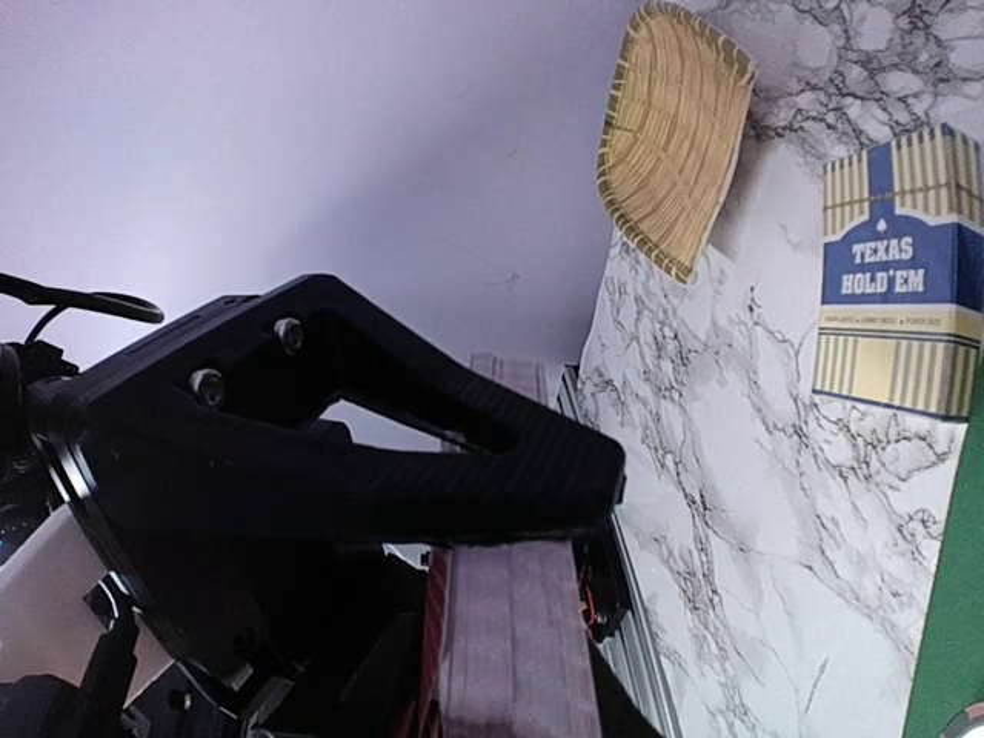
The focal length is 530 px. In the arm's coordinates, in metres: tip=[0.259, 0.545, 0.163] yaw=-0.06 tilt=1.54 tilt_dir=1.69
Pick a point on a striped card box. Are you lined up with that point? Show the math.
Striped card box: pixel (903, 211)
Where the gripper would land if lowered straight down: (953, 589)
Error right in the image ≈ 0.082 m, ignoring height (the point only appears left of the landing spot because of the viewpoint)
Error up in the image ≈ 0.086 m
Image right, in the arm's axes = (cos(yaw), sin(yaw)) = (cos(-0.06), sin(-0.06)) = (0.998, -0.060)
Image up, in the arm's axes = (-sin(yaw), cos(yaw)) = (0.060, 0.998)
Move = error right × image right + error up × image up = 0.082 × (0.998, -0.060) + 0.086 × (0.060, 0.998) = (0.087, 0.081) m
New position = tip + move = (0.259, 0.545) + (0.087, 0.081) = (0.346, 0.626) m
Length of the move = √(0.087² + 0.081²) = 0.119 m
Lined up (within 0.02 m)? 0.119 ≥ 0.02, so no
